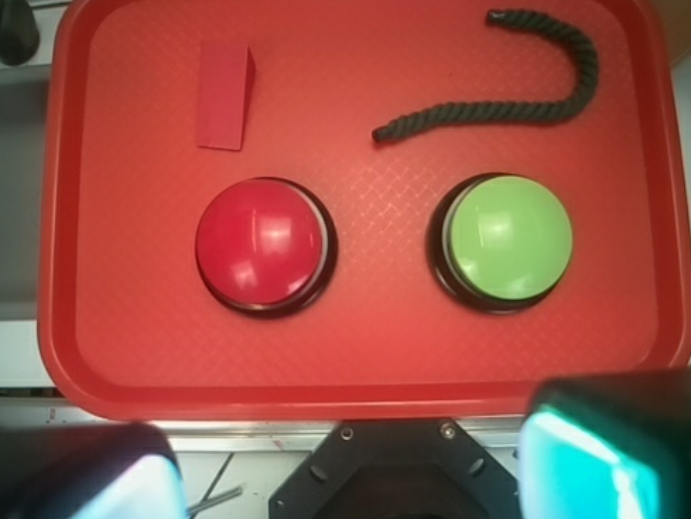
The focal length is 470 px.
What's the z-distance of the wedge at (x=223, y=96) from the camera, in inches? 12.2 in
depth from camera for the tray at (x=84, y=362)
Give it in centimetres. 29.4 cm
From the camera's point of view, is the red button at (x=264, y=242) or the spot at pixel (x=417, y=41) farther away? The spot at pixel (x=417, y=41)
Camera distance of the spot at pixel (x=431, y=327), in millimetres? 294 mm
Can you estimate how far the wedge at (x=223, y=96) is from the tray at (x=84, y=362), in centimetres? 19.5 cm
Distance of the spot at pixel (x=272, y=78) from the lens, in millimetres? 318 mm
